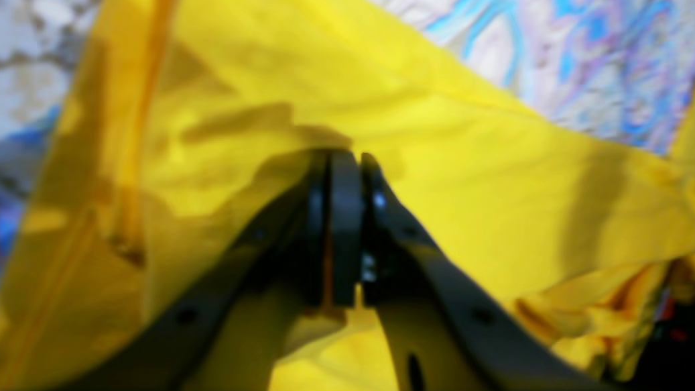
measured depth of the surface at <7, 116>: 7.6 cm
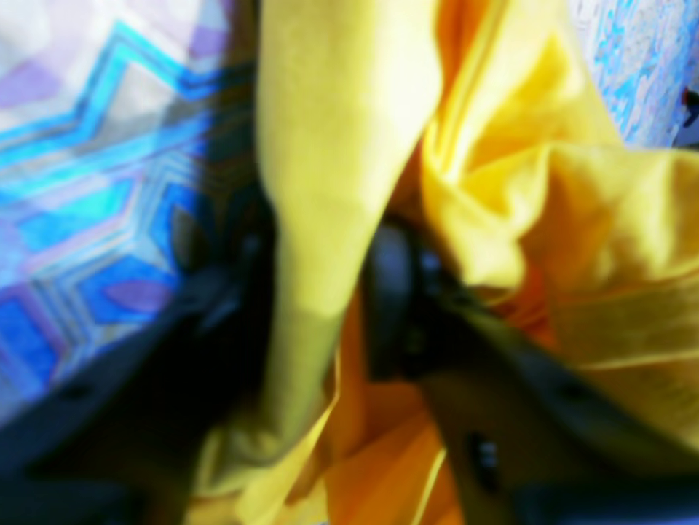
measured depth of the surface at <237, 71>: 9.3 cm
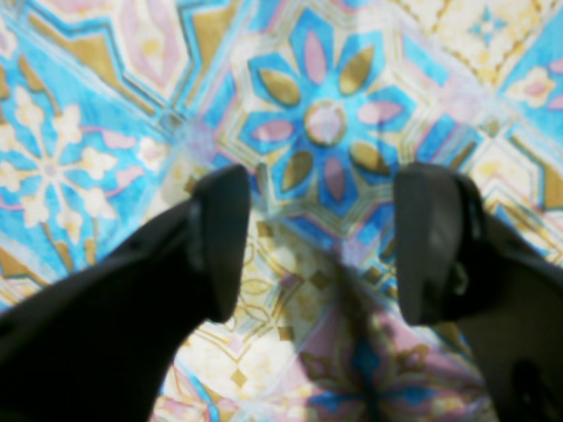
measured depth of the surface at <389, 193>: 14.1 cm
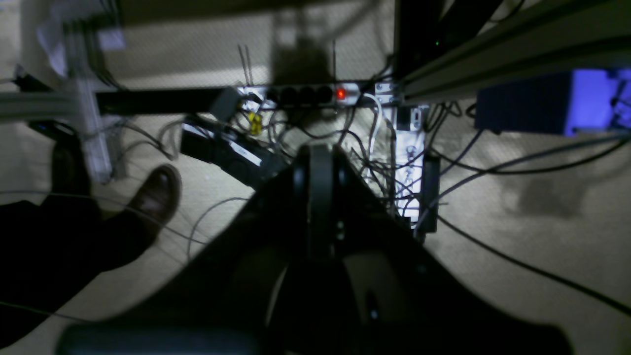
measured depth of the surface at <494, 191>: 49.3 cm
